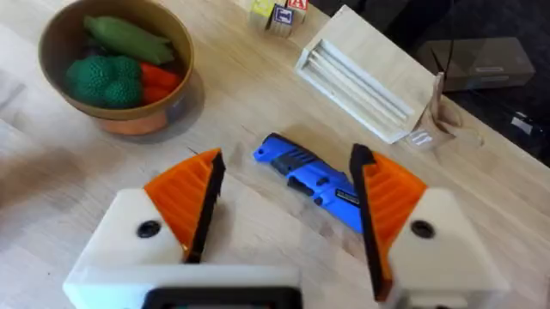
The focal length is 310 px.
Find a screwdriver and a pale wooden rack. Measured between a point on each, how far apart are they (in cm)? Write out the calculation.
Screwdriver: at (314, 179), depth ≈ 40.4 cm
Pale wooden rack: at (371, 75), depth ≈ 47.4 cm
Gap across the image ≈ 17.8 cm
Depth gap = 47.4 - 40.4 = 7.0 cm
Distance = √(gap across the image² + depth gap²) = √(17.8² + 7.0²) = 19.1 cm
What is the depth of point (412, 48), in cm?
163.7
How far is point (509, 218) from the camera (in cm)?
50.3
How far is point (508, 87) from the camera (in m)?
1.710
